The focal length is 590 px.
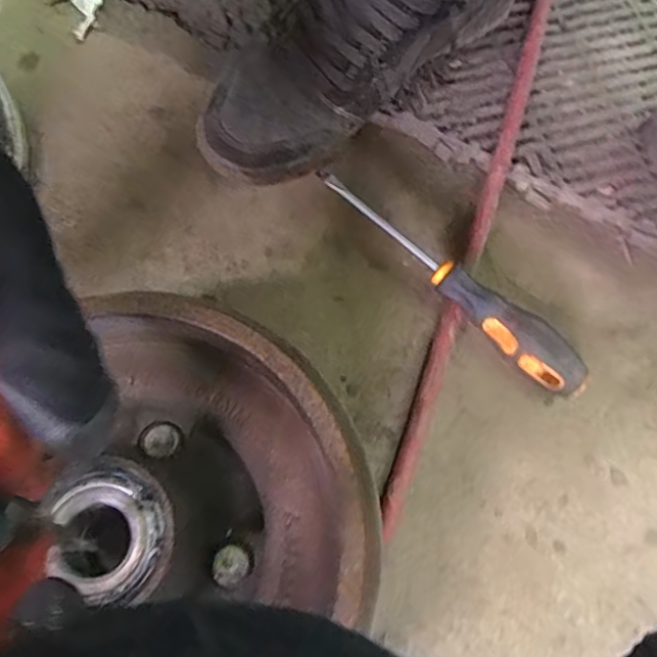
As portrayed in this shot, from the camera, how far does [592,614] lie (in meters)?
0.32

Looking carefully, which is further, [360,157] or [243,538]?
[360,157]

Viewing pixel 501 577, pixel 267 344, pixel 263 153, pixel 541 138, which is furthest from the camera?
pixel 541 138

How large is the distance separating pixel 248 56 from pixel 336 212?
0.409 ft

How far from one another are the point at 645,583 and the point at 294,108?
35.0cm

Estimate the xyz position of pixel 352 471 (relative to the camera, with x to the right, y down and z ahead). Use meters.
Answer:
(0.010, 0.062, 0.257)

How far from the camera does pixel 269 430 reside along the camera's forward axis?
305mm

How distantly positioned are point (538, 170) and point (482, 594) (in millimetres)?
283

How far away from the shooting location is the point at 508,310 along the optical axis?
350 millimetres

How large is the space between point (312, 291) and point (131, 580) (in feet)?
0.68

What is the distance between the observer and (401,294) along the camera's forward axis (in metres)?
0.39

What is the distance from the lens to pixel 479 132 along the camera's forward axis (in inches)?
16.97

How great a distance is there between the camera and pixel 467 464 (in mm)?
352

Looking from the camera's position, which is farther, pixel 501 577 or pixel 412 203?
pixel 412 203

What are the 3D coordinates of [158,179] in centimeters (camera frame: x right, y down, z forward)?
(-12.2, -10.7, 42.2)

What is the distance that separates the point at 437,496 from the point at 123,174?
1.007ft

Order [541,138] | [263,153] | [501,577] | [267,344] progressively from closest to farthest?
[267,344], [501,577], [263,153], [541,138]

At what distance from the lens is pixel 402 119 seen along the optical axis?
43.5 centimetres

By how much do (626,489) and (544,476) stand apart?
4.8 centimetres

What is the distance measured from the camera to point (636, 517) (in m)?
0.34

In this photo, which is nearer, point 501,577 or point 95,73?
point 501,577

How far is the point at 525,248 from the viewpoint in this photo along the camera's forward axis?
407 millimetres

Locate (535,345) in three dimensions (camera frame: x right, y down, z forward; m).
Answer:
(0.121, 0.010, 0.345)
